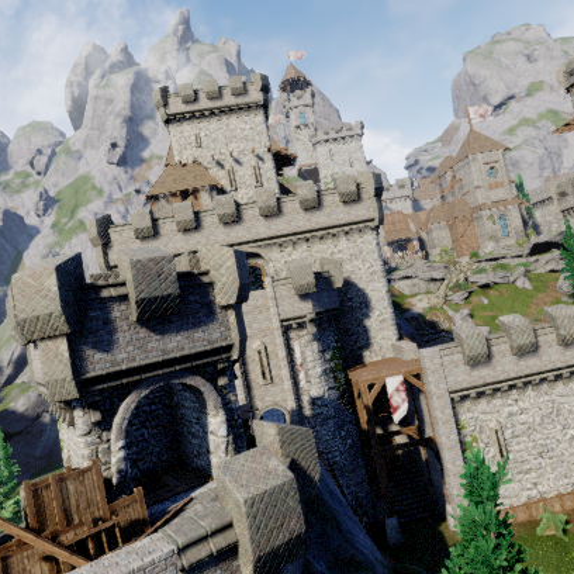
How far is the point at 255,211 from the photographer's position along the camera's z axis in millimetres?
32829

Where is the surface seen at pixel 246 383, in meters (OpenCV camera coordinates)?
(-2.53, 6.00, 28.56)

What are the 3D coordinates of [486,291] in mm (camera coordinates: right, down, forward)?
(26886, 557, 60671)

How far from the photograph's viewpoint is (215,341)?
14695mm

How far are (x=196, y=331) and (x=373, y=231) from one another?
2222 cm

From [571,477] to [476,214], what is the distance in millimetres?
50853

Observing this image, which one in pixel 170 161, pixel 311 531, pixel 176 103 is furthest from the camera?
pixel 170 161

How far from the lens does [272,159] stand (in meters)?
45.9

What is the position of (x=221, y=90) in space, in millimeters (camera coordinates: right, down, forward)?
(-6710, -20152, 45368)

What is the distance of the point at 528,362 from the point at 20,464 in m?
68.1

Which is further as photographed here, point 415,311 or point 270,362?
point 415,311

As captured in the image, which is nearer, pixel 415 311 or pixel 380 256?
pixel 380 256

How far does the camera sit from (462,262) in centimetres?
7208

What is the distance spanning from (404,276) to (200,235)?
40943 mm

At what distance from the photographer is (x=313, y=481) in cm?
1319

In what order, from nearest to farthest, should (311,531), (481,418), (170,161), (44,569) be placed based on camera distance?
(44,569) → (311,531) → (481,418) → (170,161)

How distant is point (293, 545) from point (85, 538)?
534 centimetres

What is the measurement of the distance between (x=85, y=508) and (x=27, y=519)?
1321 mm

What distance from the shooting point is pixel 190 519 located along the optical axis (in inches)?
397

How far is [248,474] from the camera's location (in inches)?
398

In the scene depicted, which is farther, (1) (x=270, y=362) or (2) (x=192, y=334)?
(1) (x=270, y=362)

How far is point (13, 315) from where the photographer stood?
541 inches

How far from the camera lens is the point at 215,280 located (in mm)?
14876
